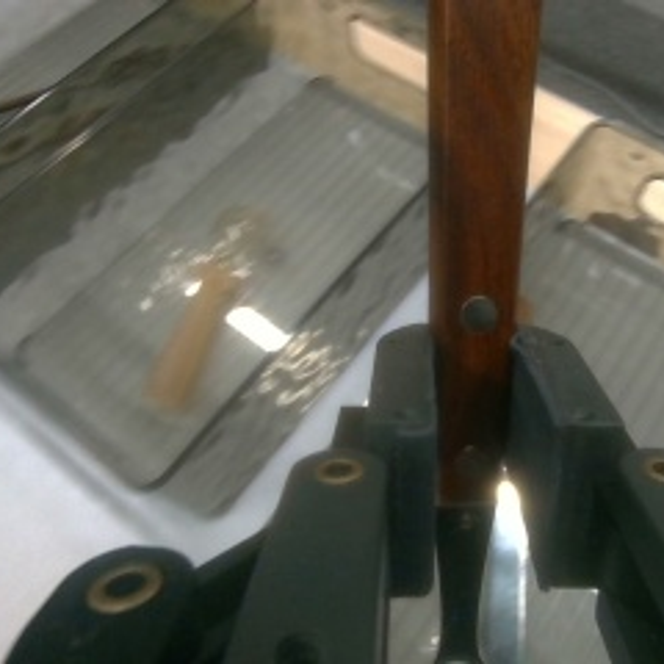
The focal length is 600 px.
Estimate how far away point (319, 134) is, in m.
0.38
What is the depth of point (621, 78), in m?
1.32
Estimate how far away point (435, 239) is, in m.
0.08
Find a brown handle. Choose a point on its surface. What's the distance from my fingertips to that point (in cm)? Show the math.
Where the fingertips would meet: pixel (464, 367), depth ≈ 11.2 cm
Brown handle: pixel (485, 34), depth ≈ 7.3 cm
Ahead = object depth − fingertip depth = 7.3 − 11.2 = -3.9 cm
Right of the fingertips ≈ -0.1 cm
Down from the fingertips ≈ -4.3 cm
Total distance = √(ahead² + right² + down²) = √((-3.9)² + (-0.1)² + (-4.3)²) = 5.8 cm
